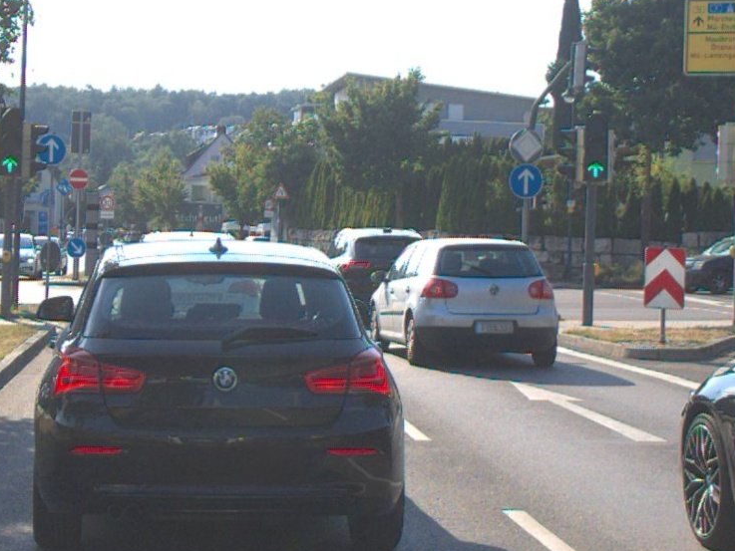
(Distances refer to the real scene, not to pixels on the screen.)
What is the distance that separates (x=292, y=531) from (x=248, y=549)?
0.22 metres

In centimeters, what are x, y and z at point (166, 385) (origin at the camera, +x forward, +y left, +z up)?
(698, 88, -46)

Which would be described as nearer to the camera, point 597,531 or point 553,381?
point 597,531

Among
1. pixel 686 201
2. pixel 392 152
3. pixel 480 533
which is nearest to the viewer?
pixel 480 533

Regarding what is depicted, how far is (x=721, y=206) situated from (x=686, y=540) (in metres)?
49.3

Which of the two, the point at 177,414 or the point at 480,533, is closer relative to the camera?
the point at 177,414

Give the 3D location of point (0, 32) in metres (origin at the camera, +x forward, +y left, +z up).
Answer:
(15.77, 3.66, 2.32)

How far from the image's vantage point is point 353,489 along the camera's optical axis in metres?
6.94

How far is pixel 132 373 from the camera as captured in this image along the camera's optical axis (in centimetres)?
691

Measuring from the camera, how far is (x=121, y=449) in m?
6.87

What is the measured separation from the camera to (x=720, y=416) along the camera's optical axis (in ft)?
27.2

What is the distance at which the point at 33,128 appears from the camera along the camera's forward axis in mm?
27257

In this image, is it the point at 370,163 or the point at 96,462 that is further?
the point at 370,163

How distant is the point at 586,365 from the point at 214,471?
42.0 feet

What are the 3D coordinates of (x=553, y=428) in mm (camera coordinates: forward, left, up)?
(12926, -1447, -1142)

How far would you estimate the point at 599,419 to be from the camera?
13745mm

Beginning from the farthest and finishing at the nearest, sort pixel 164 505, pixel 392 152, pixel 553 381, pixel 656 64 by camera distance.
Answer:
1. pixel 392 152
2. pixel 656 64
3. pixel 553 381
4. pixel 164 505

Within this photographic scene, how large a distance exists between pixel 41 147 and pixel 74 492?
81.5 ft

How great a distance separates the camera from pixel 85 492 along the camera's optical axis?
6909 mm

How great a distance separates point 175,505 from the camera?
679 cm

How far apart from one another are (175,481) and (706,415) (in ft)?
10.2

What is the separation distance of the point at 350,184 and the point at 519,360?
139ft

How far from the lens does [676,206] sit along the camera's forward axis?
188 ft
